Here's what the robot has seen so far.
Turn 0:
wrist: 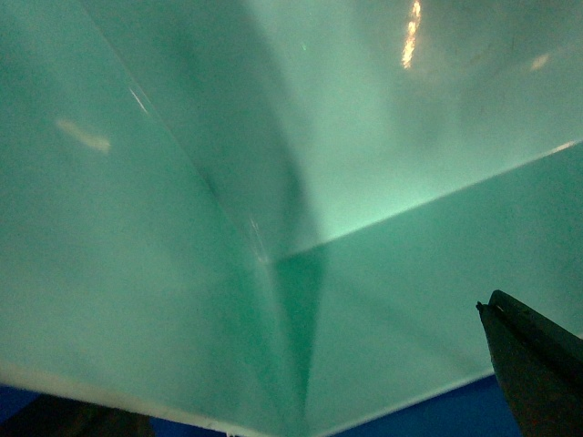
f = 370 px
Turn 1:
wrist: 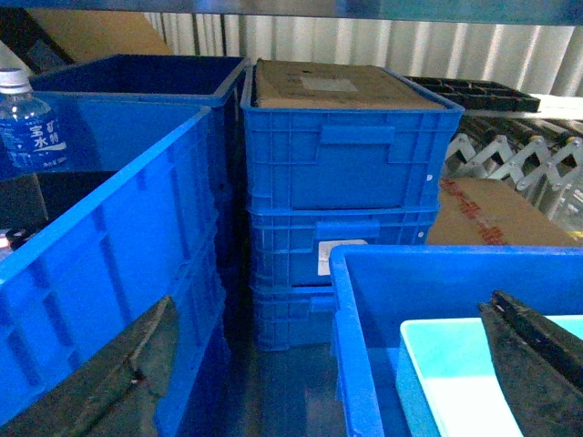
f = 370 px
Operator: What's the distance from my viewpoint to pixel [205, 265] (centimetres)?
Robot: 52.8 centimetres
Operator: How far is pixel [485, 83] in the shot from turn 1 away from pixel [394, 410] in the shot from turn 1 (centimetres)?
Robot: 128.5 centimetres
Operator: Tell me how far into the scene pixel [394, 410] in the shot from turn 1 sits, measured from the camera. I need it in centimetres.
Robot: 45.2 centimetres
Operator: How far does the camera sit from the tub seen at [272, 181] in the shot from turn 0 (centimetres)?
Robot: 19.5 centimetres
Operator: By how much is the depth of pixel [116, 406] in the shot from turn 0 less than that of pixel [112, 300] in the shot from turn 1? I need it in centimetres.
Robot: 21.4 centimetres
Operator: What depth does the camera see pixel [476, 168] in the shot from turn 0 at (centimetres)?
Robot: 20.9 centimetres
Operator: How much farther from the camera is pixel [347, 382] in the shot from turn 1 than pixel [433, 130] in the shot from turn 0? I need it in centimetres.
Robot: 9.4 centimetres
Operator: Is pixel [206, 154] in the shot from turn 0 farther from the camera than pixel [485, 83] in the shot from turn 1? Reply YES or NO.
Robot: NO
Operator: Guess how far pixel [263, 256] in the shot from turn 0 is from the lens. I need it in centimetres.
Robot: 22.0 centimetres
